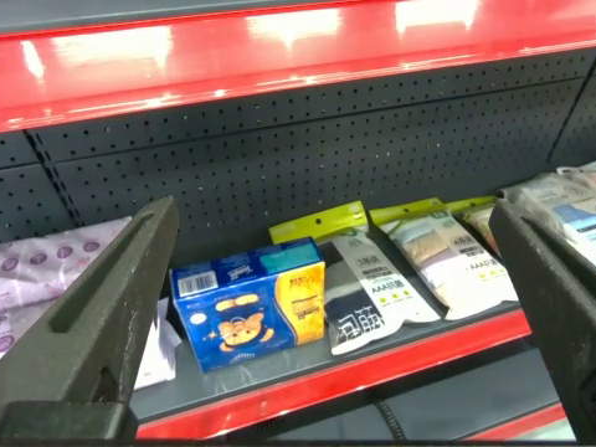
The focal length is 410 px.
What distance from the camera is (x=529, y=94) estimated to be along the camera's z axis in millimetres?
689

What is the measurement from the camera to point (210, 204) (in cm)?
64.1

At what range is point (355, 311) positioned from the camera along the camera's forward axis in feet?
1.694

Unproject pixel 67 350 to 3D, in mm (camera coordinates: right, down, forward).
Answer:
(-42, 23, 74)

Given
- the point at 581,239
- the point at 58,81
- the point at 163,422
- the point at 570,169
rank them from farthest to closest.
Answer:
the point at 570,169 → the point at 581,239 → the point at 163,422 → the point at 58,81

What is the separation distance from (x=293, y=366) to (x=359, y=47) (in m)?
0.394

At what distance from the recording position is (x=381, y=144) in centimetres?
66.2

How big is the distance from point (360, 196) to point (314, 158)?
12.4 cm

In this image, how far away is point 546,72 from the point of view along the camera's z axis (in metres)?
0.671

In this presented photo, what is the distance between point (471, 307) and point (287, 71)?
44.9 cm

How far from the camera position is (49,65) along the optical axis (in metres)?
0.190

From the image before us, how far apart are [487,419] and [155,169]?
81.9 cm

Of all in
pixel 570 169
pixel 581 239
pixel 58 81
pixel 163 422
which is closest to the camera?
pixel 58 81

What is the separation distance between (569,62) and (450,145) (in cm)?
23.4

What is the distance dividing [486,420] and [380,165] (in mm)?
594

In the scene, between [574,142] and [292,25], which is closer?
[292,25]

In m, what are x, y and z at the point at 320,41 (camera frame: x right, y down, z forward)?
(0.013, -0.095, 0.214)

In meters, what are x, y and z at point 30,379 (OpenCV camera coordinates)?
(-0.045, 0.026, 0.069)

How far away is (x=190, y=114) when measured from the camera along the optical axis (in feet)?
1.779

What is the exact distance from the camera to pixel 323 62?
8.58 inches

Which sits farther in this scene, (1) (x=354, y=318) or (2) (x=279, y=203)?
(2) (x=279, y=203)

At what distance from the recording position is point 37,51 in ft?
0.613

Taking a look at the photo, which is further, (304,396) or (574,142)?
(574,142)
